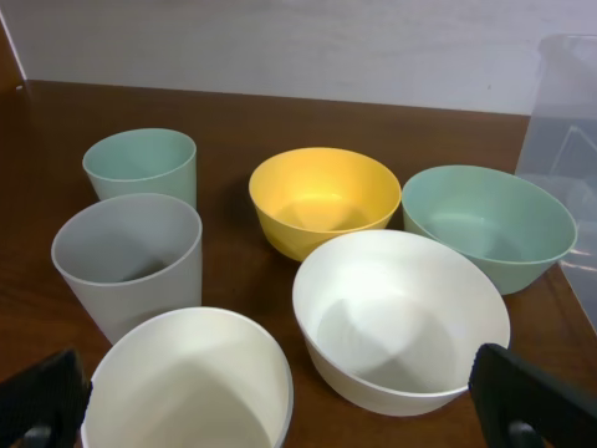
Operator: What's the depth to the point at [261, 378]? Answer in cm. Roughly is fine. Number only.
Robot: 18
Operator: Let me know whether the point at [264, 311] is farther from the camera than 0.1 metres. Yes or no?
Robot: Yes.
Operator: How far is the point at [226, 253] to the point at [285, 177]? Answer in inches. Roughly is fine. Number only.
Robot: 3
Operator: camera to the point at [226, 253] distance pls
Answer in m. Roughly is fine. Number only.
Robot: 0.33
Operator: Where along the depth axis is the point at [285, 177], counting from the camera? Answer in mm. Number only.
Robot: 360
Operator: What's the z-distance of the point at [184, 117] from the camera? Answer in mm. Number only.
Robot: 531
